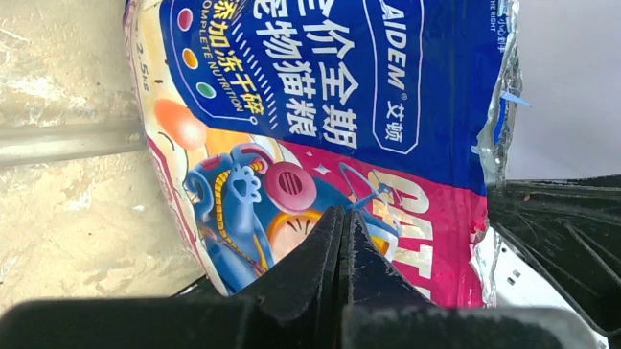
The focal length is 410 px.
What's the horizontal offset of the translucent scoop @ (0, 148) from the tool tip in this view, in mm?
259 millimeters left
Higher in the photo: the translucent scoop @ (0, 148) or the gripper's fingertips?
the translucent scoop @ (0, 148)
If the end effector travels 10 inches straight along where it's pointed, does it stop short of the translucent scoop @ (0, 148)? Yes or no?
no
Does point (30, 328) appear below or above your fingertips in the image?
below
